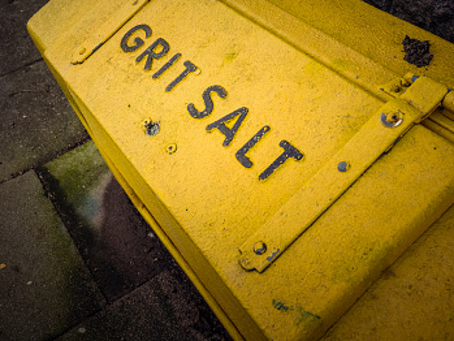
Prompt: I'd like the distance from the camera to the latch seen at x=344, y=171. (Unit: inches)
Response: 24

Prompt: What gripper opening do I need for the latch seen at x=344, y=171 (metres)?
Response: 0.04

